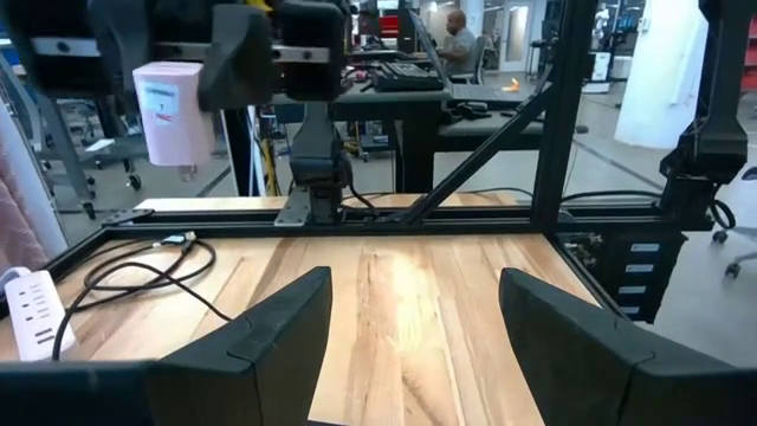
the white charger block @ x=178, y=126 relative to gripper: Left: 106 millimeters / up: 34 millimeters / forward: 86 millimeters
